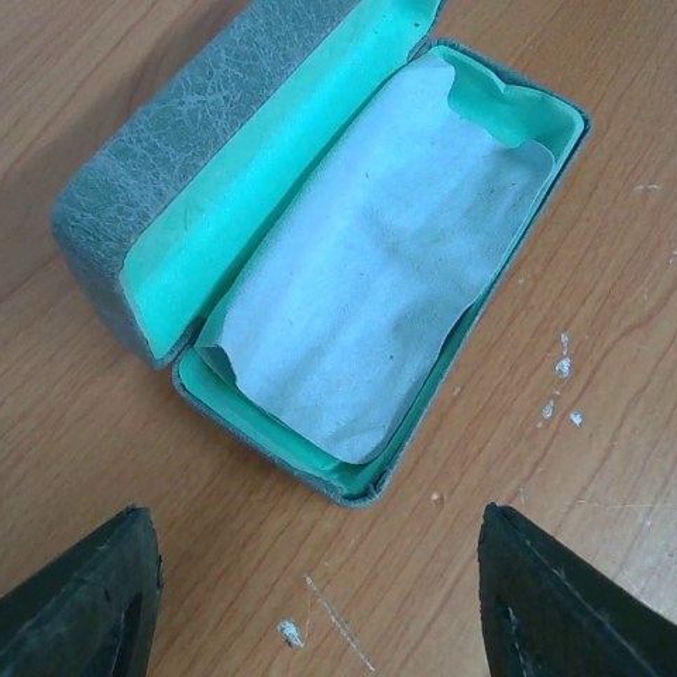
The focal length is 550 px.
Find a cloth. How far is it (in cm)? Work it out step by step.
Location: (332, 325)
Edges: (297, 195), (462, 313)
Size in pixels = √((462 − 297)² + (313 − 195)²) = 203 px
True size ≈ 6.0 cm
Depth = focal length × true size ÷ size in pixels = 550 × 6.0 ÷ 203 = 16.3 cm
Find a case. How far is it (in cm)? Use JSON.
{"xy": [162, 217], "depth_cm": 9.3}
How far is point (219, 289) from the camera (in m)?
0.15
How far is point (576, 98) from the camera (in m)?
0.22
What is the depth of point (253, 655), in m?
0.14
